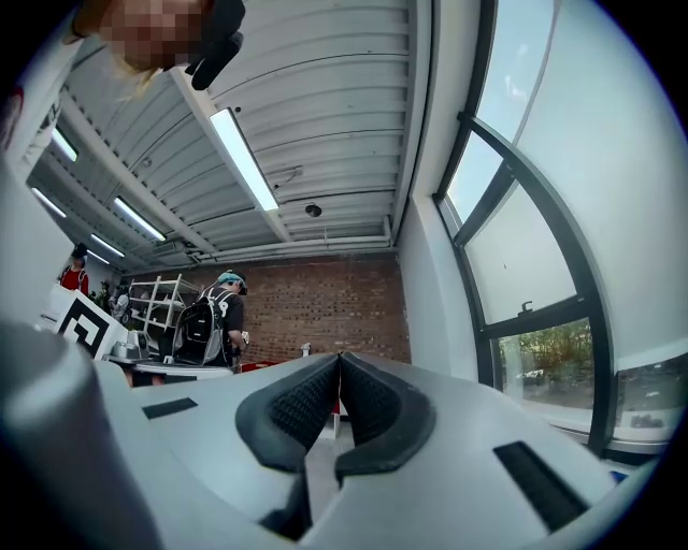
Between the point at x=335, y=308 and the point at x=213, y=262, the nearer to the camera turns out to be the point at x=335, y=308.
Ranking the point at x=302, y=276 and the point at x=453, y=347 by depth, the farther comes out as the point at x=302, y=276.
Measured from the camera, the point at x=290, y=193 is 207 cm away.
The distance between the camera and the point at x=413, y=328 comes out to 193 cm.
